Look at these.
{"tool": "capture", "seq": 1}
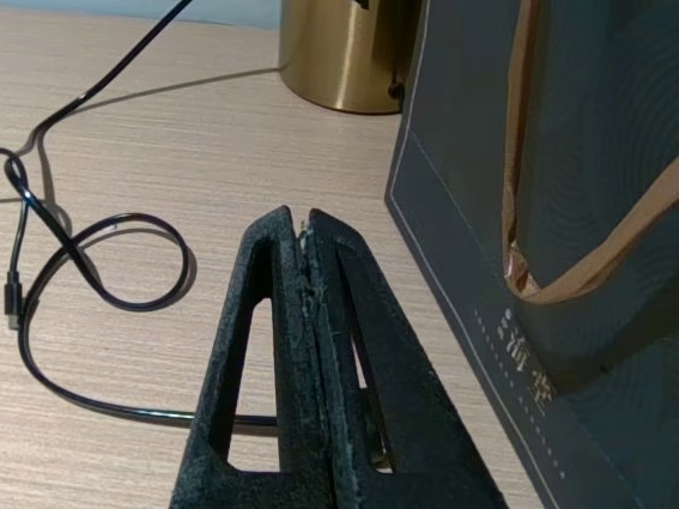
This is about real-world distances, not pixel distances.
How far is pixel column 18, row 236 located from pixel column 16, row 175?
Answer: That's roughly 5.4 cm.
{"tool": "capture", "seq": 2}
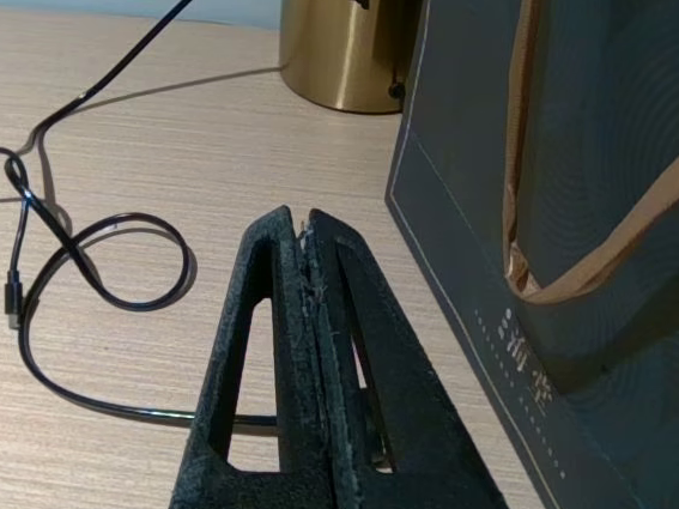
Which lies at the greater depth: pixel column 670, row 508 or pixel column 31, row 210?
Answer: Pixel column 31, row 210 is deeper.
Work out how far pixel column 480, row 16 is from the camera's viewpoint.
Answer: That's 32.7 cm.
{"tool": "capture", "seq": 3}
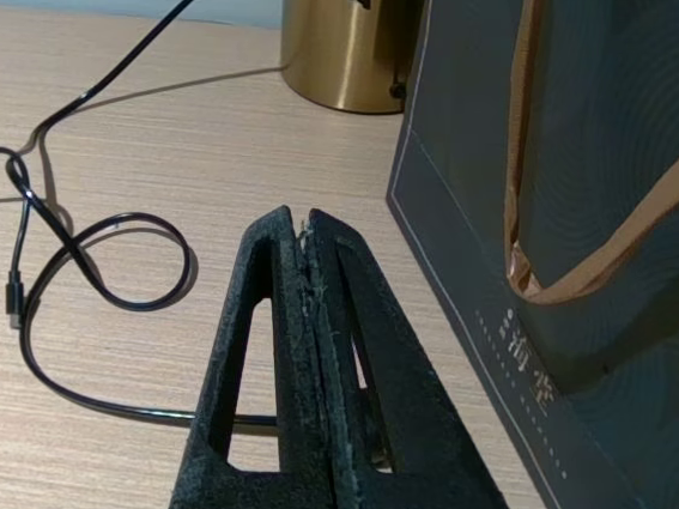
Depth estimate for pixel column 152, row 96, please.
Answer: About 52.2 cm from the camera.
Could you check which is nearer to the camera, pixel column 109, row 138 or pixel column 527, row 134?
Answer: Pixel column 527, row 134 is the nearer one.
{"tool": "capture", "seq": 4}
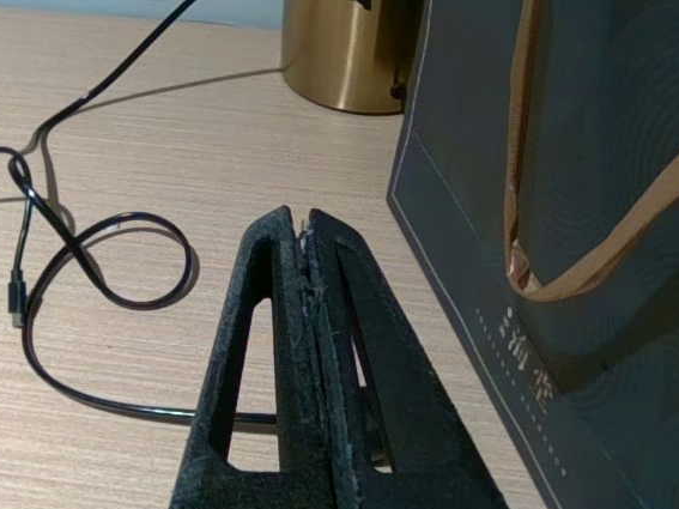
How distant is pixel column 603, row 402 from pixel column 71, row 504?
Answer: 20.4 cm
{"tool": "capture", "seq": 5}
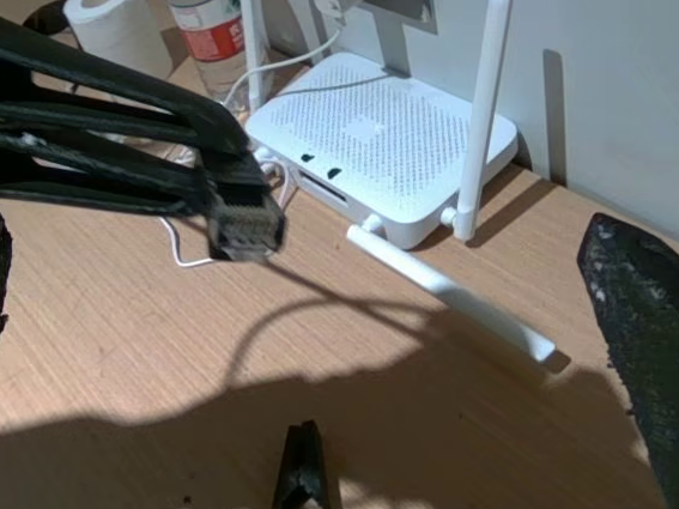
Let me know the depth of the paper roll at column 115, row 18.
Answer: Approximately 74.0 cm.
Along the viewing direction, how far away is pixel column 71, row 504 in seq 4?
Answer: About 29.7 cm from the camera.
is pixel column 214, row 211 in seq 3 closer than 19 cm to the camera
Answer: nope
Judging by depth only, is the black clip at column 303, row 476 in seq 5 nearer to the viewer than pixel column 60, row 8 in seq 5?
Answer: yep
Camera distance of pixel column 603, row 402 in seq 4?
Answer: About 28.8 cm.
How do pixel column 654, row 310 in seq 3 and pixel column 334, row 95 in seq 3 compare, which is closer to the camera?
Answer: The nearer one is pixel column 654, row 310 in seq 3.
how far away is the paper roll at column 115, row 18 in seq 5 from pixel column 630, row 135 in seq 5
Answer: Roughly 48.7 cm in a straight line.
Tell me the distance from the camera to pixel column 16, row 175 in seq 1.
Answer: Looks like 43.8 cm.
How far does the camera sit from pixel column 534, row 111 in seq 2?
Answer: Approximately 29.4 cm.
